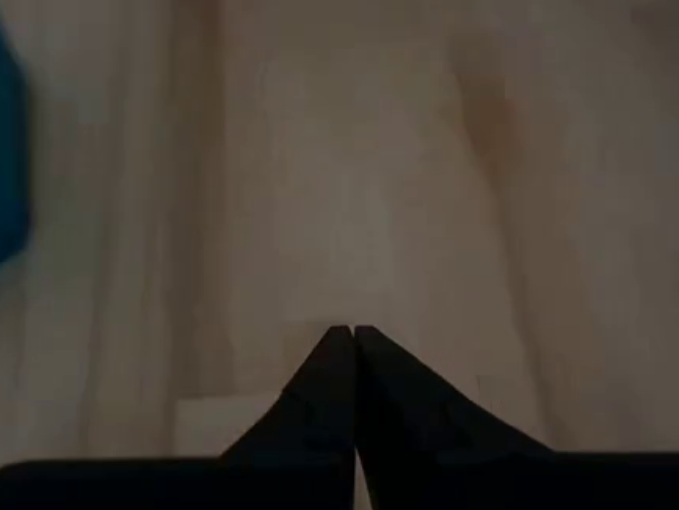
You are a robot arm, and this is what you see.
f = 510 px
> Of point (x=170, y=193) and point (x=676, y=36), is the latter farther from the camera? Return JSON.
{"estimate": true}
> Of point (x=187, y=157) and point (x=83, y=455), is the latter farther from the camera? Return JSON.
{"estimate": false}
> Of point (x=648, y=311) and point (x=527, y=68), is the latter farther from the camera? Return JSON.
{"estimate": true}
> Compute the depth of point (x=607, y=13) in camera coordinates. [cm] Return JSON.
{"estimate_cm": 26.5}
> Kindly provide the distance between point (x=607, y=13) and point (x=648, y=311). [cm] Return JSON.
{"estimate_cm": 15.6}
